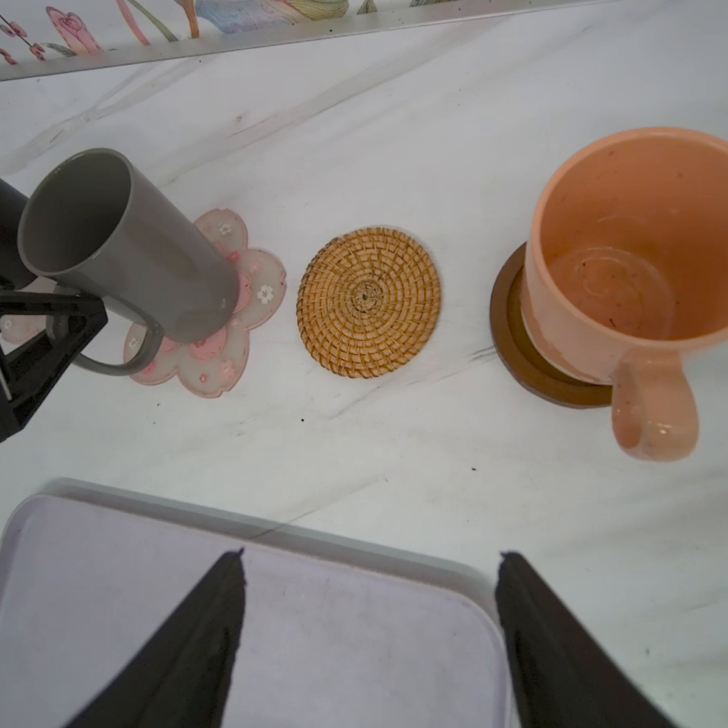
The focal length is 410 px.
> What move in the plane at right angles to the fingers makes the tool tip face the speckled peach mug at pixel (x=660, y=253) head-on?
155 mm to the right, then 33 mm up.
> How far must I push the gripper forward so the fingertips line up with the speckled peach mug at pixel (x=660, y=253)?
158 mm.
